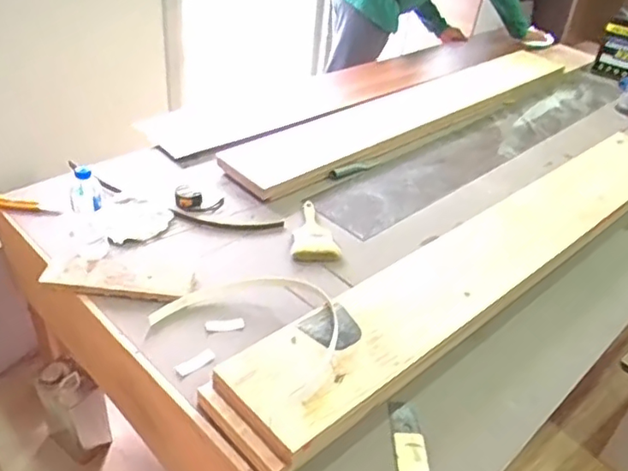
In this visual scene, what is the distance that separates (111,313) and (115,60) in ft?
4.745

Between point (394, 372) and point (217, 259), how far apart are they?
0.508 meters

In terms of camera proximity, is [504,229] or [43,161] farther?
[43,161]

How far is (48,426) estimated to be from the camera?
1.757 meters

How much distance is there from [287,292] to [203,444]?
40.2 cm

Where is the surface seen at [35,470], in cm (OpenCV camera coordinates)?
(-78.0, 65.8, 166.4)

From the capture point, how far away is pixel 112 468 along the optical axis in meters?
1.675

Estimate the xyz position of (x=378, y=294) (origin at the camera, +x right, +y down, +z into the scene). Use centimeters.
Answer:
(13.8, 12.5, 126.8)

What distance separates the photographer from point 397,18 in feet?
7.676

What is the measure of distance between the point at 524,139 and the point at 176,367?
4.923 feet

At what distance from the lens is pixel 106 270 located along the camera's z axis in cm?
128.3

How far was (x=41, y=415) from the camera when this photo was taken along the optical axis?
1.801 m

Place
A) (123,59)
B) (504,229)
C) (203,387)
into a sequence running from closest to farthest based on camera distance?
(203,387)
(504,229)
(123,59)

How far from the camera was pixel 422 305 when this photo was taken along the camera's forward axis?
1.230 metres

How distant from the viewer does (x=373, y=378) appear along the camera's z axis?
106.3cm

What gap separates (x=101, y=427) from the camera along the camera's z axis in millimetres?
1734

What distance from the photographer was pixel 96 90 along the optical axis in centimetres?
237.7

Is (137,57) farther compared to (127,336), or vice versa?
(137,57)

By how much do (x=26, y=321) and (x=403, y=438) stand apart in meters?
1.215

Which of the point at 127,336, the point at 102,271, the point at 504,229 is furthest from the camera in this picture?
the point at 504,229

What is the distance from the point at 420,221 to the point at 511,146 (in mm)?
664

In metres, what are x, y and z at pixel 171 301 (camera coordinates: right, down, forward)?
(-0.286, 0.133, 1.190)

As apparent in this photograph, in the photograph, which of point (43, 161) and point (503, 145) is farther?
point (43, 161)
